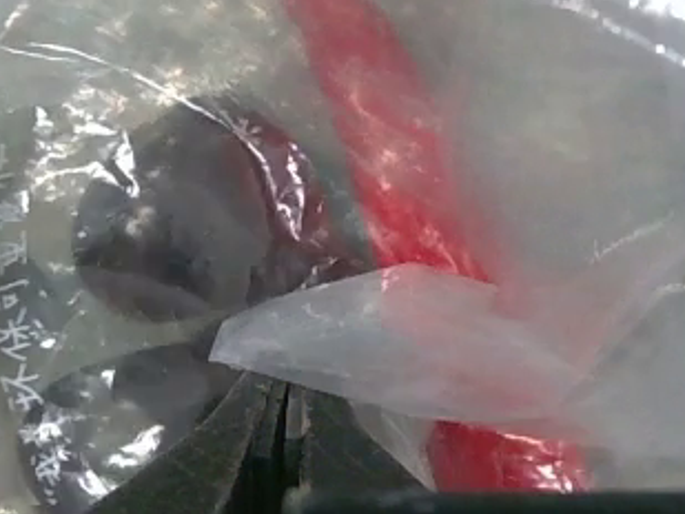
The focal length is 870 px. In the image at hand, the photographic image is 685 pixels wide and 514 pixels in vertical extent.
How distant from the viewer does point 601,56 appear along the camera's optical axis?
0.614ft

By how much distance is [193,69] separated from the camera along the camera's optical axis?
0.698ft

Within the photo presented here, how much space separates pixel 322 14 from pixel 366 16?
0.42 inches

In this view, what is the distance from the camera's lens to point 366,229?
19.3cm

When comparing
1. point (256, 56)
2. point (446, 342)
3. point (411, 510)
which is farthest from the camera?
point (256, 56)

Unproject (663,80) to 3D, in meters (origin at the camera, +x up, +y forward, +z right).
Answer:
(0.037, 0.183, 0.067)

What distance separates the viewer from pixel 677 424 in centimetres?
17.8

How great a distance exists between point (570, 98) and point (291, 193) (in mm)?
64

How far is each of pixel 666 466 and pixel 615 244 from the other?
0.047 metres

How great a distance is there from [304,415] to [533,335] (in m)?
0.085

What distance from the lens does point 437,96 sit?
20.0 cm

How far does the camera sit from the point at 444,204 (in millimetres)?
196

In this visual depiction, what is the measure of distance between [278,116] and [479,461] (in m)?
0.090

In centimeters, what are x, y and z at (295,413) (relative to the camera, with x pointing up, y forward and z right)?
(-2.1, 11.8, -0.6)

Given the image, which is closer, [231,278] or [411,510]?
[411,510]

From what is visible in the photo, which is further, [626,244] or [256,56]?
[256,56]

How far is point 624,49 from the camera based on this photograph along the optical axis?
0.609 feet

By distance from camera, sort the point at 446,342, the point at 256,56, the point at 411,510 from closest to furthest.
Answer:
the point at 411,510, the point at 446,342, the point at 256,56

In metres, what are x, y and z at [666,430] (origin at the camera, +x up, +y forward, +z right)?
(-0.036, 0.179, 0.066)

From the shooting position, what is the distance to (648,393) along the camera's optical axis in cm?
18.0

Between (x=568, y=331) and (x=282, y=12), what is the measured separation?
101mm

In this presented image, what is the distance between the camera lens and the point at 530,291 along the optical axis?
0.191 meters
